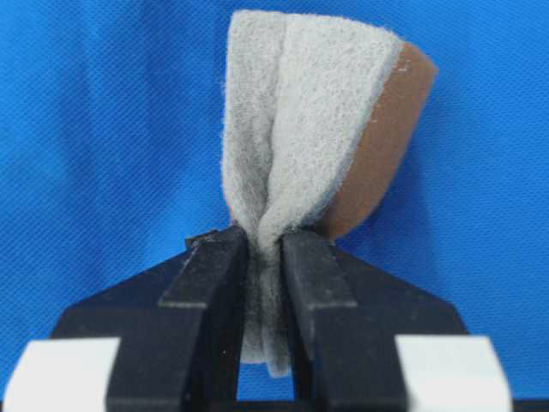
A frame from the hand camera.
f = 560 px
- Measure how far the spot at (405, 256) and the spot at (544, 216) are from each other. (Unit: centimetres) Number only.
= 4.0
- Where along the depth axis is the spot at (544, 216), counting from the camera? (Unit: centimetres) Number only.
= 15.5
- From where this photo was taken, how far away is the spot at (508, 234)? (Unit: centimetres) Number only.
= 15.5
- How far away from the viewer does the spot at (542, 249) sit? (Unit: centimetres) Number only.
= 15.4
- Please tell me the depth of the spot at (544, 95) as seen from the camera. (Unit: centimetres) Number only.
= 15.4
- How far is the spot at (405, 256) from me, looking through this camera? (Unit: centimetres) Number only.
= 15.8
